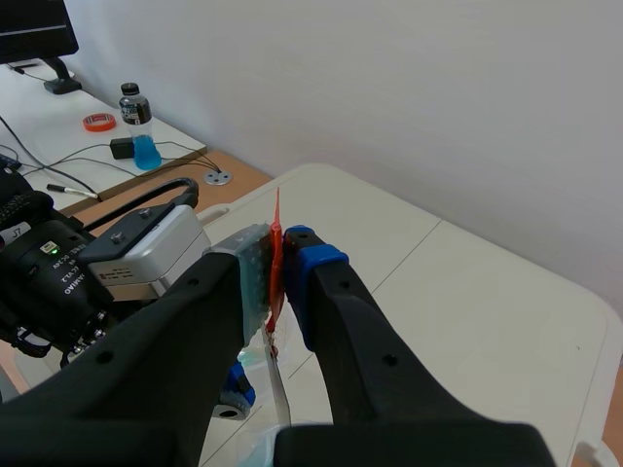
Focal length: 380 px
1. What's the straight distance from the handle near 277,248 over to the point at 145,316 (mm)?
55
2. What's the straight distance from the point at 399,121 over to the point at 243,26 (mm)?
435
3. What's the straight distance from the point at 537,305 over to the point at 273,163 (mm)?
734
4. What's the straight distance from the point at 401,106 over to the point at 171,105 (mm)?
827
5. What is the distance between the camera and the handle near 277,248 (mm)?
124
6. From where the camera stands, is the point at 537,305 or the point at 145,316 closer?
point at 145,316
